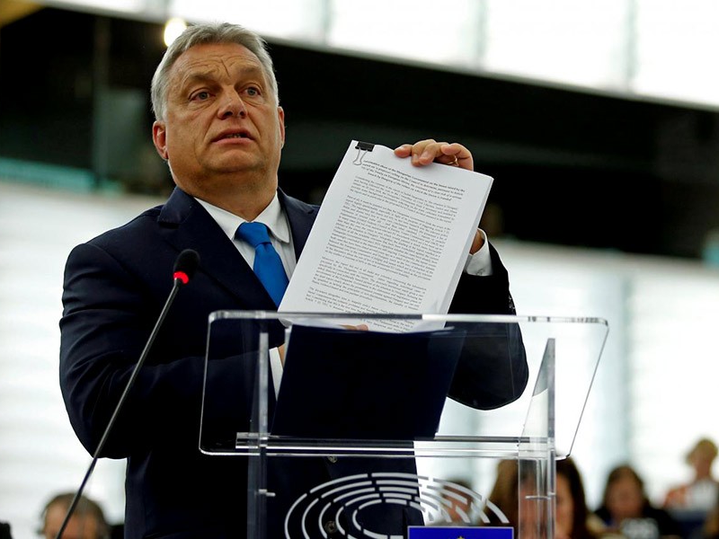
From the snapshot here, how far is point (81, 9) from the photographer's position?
48.2 feet

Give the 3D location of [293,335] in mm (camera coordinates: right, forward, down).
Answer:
(-94, 3789, 94)

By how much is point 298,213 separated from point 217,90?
0.97ft

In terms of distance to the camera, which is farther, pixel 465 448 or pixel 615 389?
pixel 615 389

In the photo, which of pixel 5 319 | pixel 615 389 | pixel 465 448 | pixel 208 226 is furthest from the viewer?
pixel 615 389

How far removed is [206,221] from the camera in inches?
193

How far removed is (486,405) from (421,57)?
12830 millimetres

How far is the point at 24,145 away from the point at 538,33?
14.8 ft

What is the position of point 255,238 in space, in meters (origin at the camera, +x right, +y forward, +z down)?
(-0.19, 4.92, -0.06)

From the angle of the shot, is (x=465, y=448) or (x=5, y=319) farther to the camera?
(x=5, y=319)

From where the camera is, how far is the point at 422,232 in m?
4.58

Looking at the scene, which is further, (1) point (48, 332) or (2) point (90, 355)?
(1) point (48, 332)

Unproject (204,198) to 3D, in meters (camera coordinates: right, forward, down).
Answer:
(-0.30, 5.10, -0.14)

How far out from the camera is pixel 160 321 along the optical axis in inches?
159

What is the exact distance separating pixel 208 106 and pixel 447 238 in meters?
0.73

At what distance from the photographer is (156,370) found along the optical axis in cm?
427

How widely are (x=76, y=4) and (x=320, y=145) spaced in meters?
1.90

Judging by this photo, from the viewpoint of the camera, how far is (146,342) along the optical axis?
433cm

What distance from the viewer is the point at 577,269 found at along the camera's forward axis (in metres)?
17.9

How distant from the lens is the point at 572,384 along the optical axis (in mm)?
3985

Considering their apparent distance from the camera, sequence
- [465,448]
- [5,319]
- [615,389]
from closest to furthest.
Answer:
[465,448], [5,319], [615,389]

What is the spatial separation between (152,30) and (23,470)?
2691 millimetres

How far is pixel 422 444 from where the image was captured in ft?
12.9
